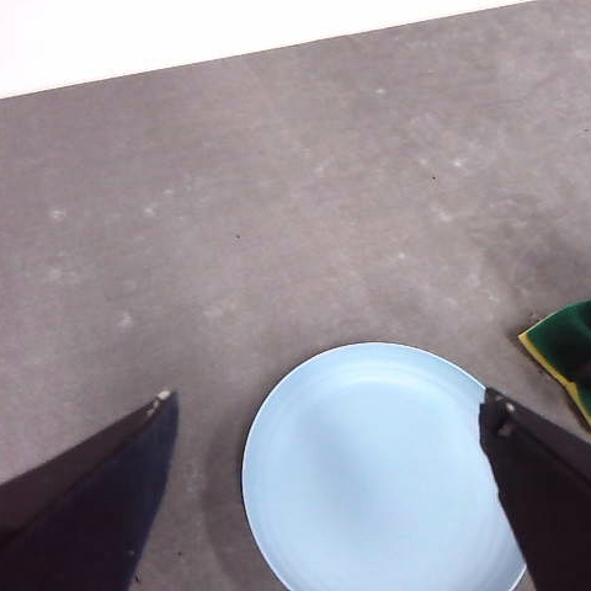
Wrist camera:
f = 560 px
Would the plate near <371, 493> come within reach after the fingertips travel 44 centimetres straight toward it? Yes or no? -> yes
With the sponge as the fixed target, is the plate near <371, 493> moved down or up in the image? -> up
Should the robot shift its gripper right or left to make more space between the gripper and the sponge? -> left
